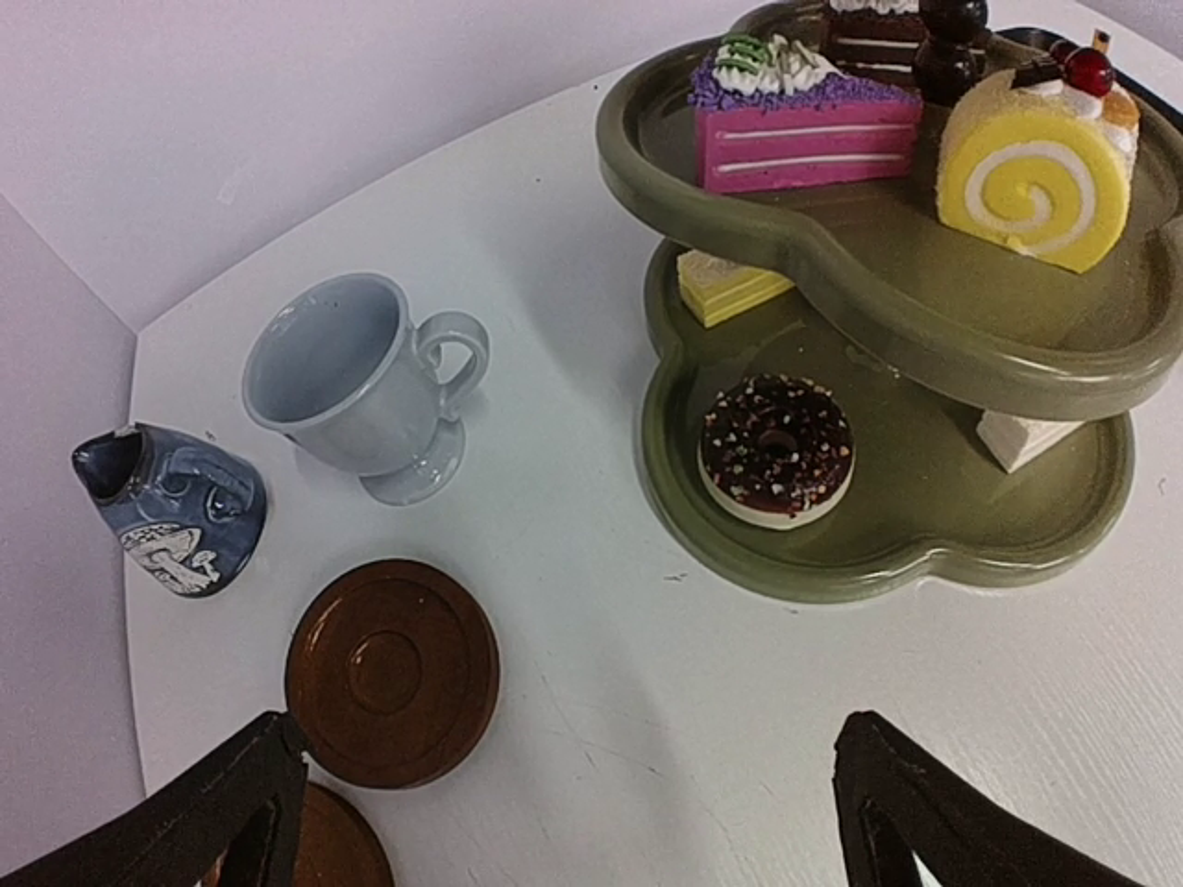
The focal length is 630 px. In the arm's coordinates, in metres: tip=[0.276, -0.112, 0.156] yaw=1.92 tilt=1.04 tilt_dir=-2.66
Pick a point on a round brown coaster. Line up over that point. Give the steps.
Round brown coaster: at (392, 669)
Where the gripper would land: (661, 781)
Offset right in the image ≈ -0.119 m
Offset up in the image ≈ 0.048 m
Image right, in the arm's axes = (cos(yaw), sin(yaw)) = (cos(1.92), sin(1.92)) = (-0.342, 0.940)
Image up, in the arm's axes = (-sin(yaw), cos(yaw)) = (-0.940, -0.342)
Move = offset right × image right + offset up × image up = -0.119 × (-0.342, 0.940) + 0.048 × (-0.940, -0.342) = (-0.004, -0.128) m
New position = tip + move = (0.276, -0.112) + (-0.004, -0.128) = (0.272, -0.240) m
Length of the move = √((-0.004)² + (-0.128)²) = 0.128 m
Already lined up (within 0.02 m)? 0.128 ≥ 0.02, so no
